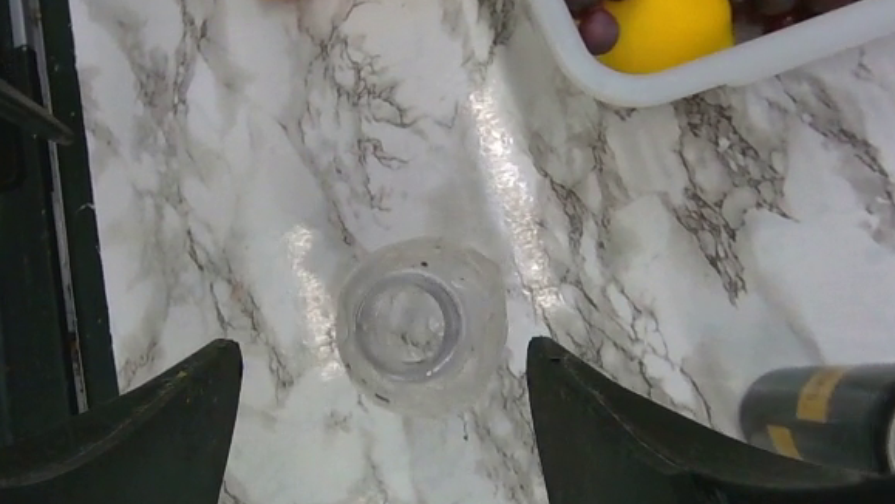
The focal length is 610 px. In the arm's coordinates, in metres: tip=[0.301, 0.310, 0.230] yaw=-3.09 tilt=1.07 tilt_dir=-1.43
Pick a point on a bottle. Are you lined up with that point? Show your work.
Bottle: pixel (829, 416)
Where the gripper would land if it went straight down: (386, 355)
Gap right in the image ≈ 0.149 m
Gap up in the image ≈ -0.020 m
Image right, in the arm's axes = (cos(yaw), sin(yaw)) = (cos(-3.09), sin(-3.09)) = (-0.999, -0.052)
Image up, in the arm's axes = (-sin(yaw), cos(yaw)) = (0.052, -0.999)
Move = gap right · image right + gap up · image up = 0.149 · (-0.999, -0.052) + (-0.020) · (0.052, -0.999) = (-0.150, 0.012) m
Target = tip + move = (0.301, 0.310) + (-0.150, 0.012) = (0.151, 0.322) m
Length of the move = √((-0.150)² + 0.012²) = 0.150 m
Lined up (within 0.02 m)? 0.150 ≥ 0.02, so no
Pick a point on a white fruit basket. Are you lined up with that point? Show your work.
White fruit basket: pixel (753, 61)
Where the gripper would land if it went straight down: (386, 355)
Gap right in the image ≈ 0.138 m
Gap up in the image ≈ 0.123 m
Image right, in the arm's axes = (cos(yaw), sin(yaw)) = (cos(-3.09), sin(-3.09)) = (-0.999, -0.052)
Image up, in the arm's axes = (-sin(yaw), cos(yaw)) = (0.052, -0.999)
Move = gap right · image right + gap up · image up = 0.138 · (-0.999, -0.052) + 0.123 · (0.052, -0.999) = (-0.131, -0.130) m
Target = tip + move = (0.301, 0.310) + (-0.131, -0.130) = (0.170, 0.180) m
Length of the move = √((-0.131)² + (-0.130)²) = 0.185 m
Lined up (within 0.02 m)? 0.185 ≥ 0.02, so no
